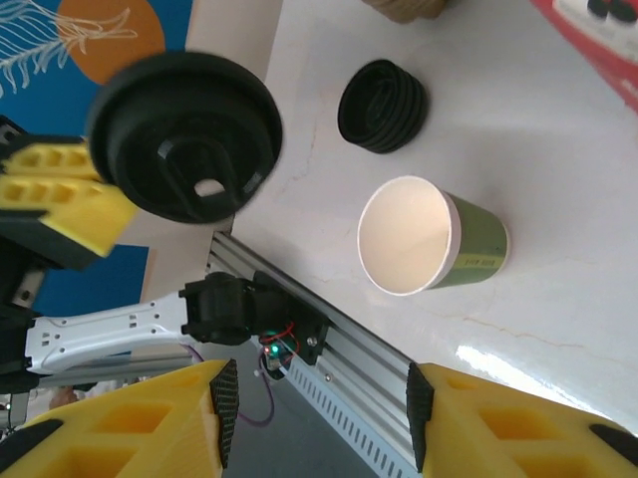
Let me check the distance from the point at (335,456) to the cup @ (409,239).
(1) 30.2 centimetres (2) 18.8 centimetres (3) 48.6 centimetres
(1)
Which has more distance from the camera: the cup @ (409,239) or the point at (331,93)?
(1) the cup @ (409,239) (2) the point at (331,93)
(2)
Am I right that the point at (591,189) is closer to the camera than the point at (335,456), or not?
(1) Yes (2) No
(1)
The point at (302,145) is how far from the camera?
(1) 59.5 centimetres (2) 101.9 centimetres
(1)
